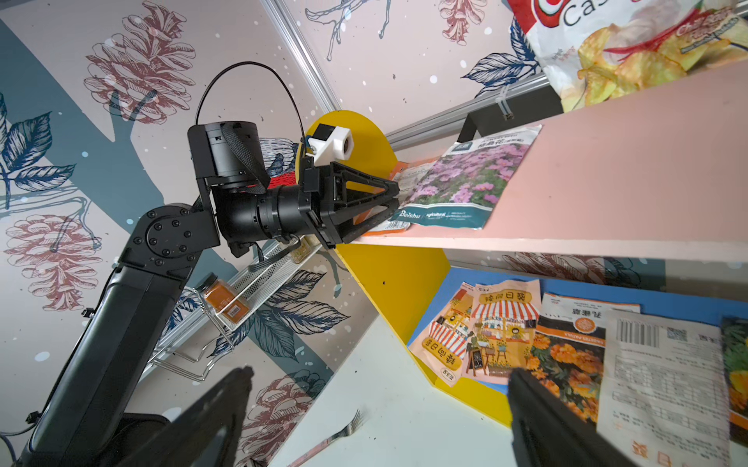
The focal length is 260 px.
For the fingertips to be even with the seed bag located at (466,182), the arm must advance 0.210 meters.
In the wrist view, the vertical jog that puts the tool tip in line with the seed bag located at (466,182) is 0.006 meters up.
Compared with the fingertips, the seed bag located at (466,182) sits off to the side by 0.095 meters to the right.
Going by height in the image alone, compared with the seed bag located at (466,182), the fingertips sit lower.
